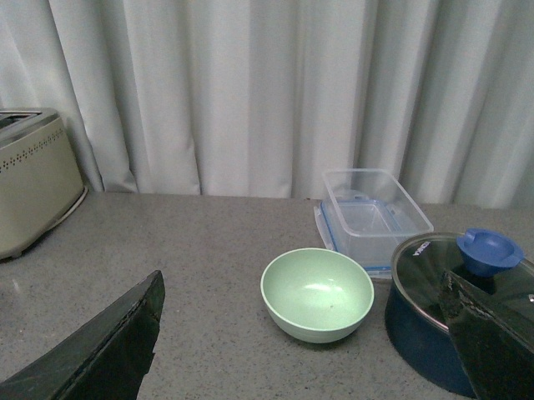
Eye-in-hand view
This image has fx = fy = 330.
Query: What depth does the camera see the green bowl at? Tell me briefly.
Result: Around 0.442 metres.
Query: Could a parallel gripper set to 0.082 metres close around the green bowl?
Result: no
